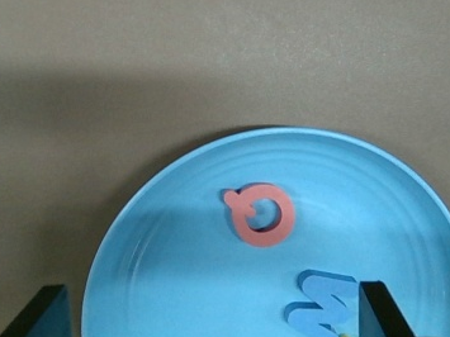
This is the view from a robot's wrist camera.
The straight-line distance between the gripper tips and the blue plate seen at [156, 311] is 0.103 m.
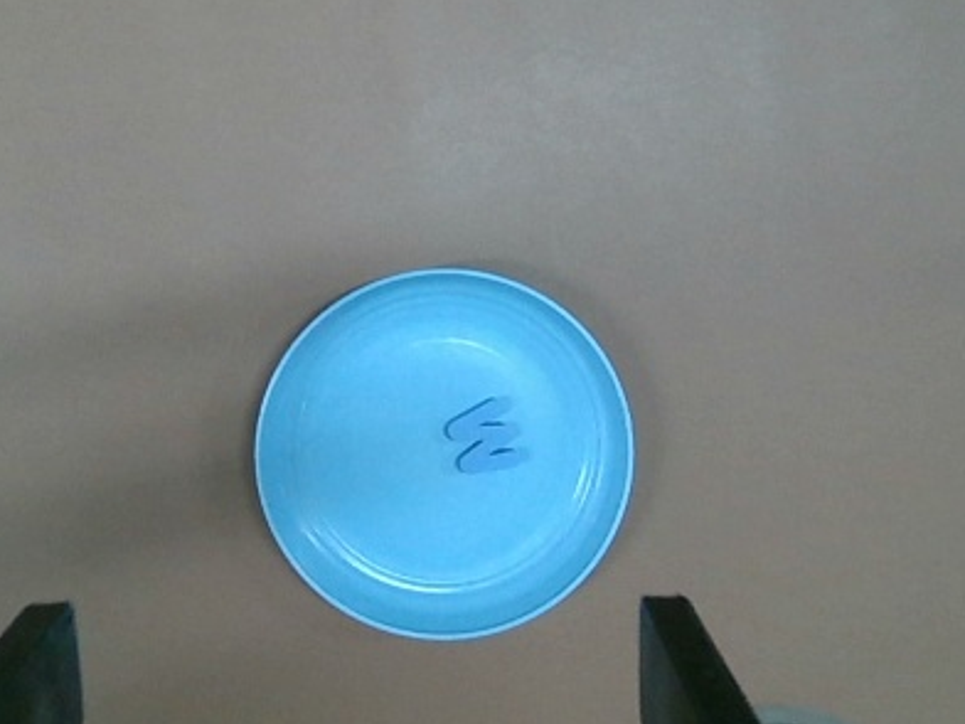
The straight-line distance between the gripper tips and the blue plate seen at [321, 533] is 0.359 m.
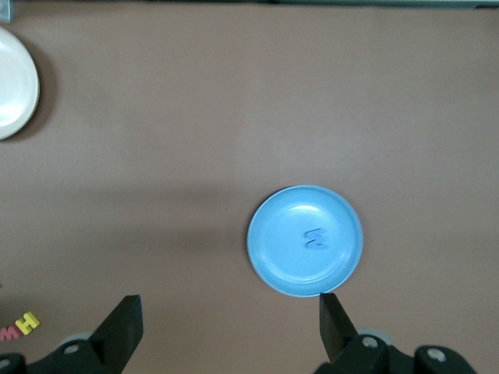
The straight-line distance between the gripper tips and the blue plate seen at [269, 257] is 0.385 m.
